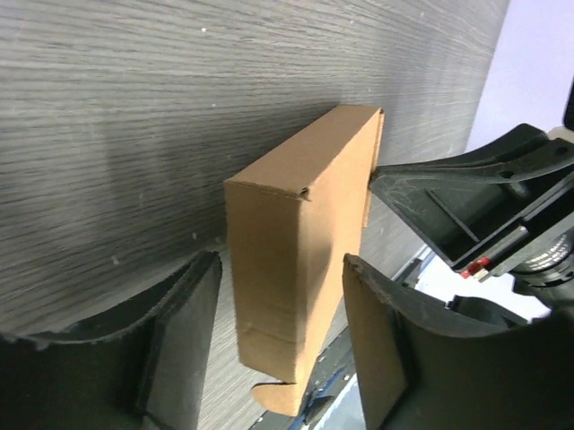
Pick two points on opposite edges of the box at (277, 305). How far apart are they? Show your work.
True span ~ 12.6 cm
Endpoints: (261, 404), (308, 126)
Span in pixels = sqrt((308 - 261)**2 + (404 - 126)**2) = 282 px
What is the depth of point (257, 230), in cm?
11.4
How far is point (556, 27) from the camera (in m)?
0.522
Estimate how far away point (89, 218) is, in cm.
10.8
